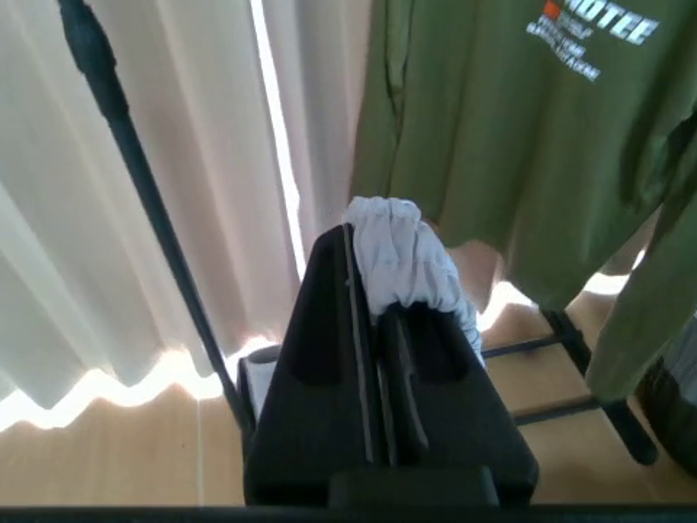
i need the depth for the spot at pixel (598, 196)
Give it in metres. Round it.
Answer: Roughly 0.55 m.
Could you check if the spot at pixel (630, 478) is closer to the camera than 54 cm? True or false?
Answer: False.
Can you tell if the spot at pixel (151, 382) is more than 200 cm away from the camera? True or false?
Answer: False.
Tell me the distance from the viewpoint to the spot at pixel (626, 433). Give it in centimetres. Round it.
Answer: Close to 97 cm.
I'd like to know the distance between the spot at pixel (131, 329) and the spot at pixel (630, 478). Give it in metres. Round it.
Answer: It comes to 1.02 m.
